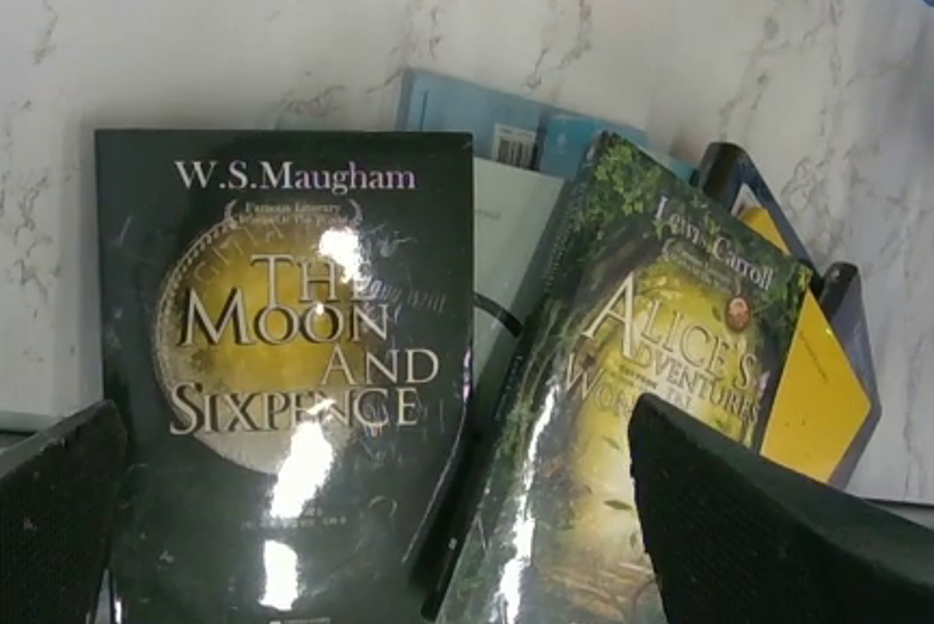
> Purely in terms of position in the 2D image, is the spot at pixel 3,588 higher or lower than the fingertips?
lower
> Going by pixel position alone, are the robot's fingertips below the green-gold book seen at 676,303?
yes
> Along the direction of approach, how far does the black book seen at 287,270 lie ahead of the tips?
148 mm
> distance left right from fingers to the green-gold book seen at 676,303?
right by 135 mm
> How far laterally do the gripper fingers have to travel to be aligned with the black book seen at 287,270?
left by 35 mm
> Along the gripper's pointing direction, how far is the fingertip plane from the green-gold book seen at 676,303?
164 mm
